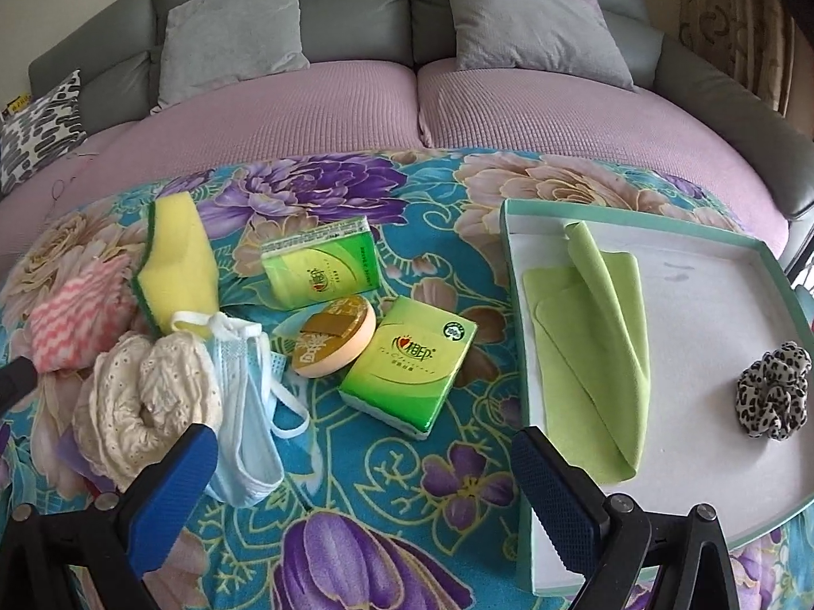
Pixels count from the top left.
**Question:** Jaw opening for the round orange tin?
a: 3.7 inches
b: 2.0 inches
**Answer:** b: 2.0 inches

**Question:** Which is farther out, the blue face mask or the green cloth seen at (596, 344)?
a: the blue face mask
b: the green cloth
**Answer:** b: the green cloth

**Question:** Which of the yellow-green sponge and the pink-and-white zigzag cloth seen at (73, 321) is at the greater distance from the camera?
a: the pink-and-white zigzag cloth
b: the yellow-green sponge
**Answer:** a: the pink-and-white zigzag cloth

